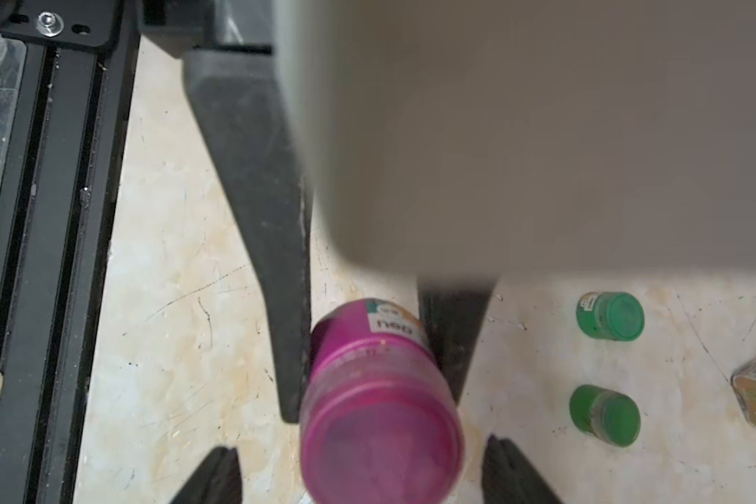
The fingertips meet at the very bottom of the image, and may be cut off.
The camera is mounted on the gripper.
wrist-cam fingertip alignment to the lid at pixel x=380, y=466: 0.4 centimetres to the right, 0.2 centimetres up.
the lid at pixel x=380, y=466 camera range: 9.4 centimetres.
